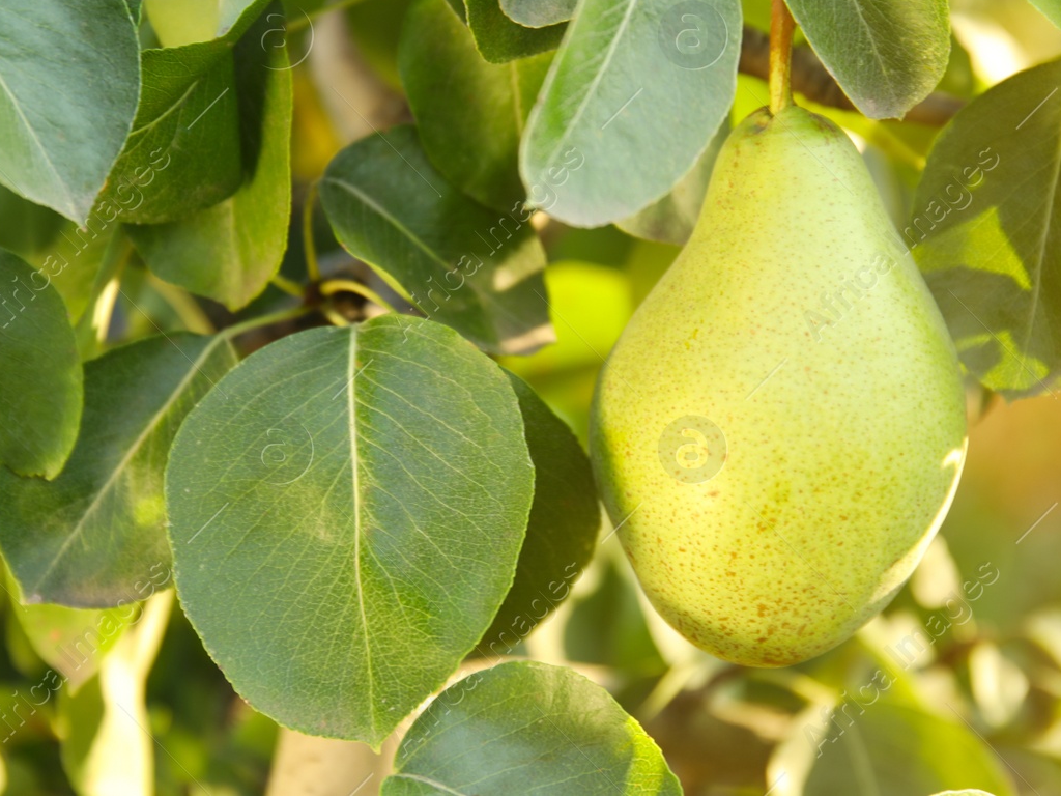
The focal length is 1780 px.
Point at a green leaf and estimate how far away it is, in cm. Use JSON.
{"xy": [347, 518], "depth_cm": 31.1}
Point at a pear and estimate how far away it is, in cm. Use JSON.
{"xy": [780, 405], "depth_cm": 30.0}
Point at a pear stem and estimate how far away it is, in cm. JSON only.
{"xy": [778, 52], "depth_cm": 33.4}
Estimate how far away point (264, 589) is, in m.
0.307
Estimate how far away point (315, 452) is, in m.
0.317
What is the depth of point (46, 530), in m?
0.348
